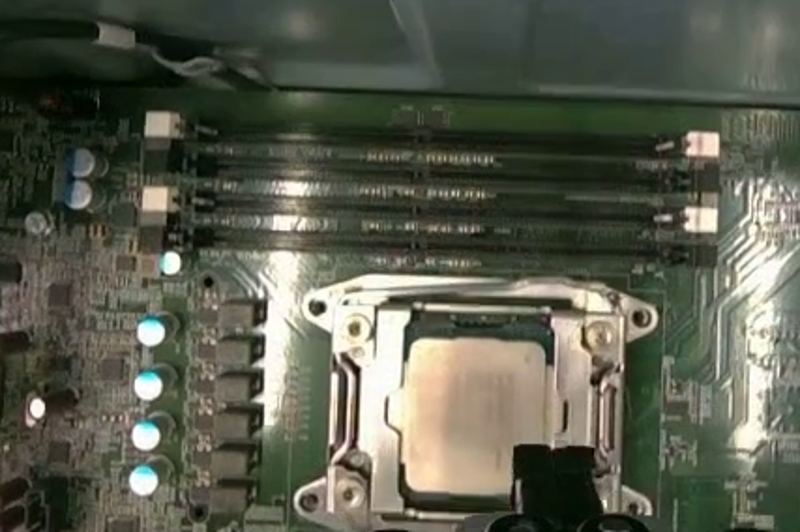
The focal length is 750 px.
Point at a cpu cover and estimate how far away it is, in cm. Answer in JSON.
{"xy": [474, 300], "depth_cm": 21.3}
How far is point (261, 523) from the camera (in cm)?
21.1
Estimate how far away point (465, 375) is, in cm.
20.7
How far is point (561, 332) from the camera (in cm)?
20.9
